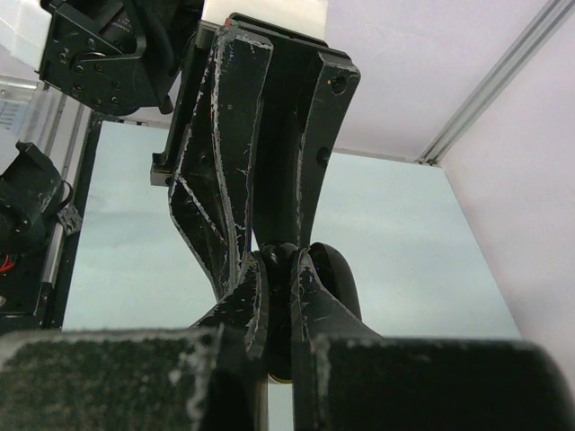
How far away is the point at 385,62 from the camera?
709mm

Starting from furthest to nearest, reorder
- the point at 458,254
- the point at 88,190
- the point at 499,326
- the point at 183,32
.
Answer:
the point at 458,254, the point at 499,326, the point at 88,190, the point at 183,32

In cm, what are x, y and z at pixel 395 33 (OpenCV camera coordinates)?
(18.6, -31.3, 66.5)

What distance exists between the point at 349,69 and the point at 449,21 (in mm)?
614

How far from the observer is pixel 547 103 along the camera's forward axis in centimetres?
66.3

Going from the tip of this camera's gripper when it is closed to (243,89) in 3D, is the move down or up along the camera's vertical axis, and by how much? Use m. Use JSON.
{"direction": "up", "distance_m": 0.068}

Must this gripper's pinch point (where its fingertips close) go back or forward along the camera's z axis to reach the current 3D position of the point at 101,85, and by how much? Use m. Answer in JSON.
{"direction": "forward", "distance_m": 0.100}

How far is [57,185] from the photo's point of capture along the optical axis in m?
0.432

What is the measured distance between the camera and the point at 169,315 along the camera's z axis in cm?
49.1

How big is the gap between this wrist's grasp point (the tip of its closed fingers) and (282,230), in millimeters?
28

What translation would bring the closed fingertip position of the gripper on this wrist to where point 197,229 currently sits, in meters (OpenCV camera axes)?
(-0.043, -0.011, 0.042)

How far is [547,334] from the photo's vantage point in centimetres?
63.0

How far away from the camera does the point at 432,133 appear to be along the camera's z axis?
0.873 m

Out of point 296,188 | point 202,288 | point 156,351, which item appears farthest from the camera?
point 202,288

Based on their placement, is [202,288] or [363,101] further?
[363,101]

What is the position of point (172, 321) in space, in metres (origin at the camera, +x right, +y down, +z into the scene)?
(-0.146, 0.134, 0.484)

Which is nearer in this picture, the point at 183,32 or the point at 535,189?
the point at 183,32

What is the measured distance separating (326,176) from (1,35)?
564 millimetres

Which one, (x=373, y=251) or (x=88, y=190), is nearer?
(x=88, y=190)

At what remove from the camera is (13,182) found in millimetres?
382

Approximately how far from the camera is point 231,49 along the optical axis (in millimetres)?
147

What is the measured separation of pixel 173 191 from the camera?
195mm

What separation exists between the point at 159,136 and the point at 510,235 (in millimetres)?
655

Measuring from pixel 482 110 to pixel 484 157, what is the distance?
0.098 meters

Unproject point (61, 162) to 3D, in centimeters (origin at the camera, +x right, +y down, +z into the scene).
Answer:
(-33.9, -8.0, 57.3)

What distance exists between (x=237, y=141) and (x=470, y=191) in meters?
0.761

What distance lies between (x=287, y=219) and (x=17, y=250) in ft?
1.383
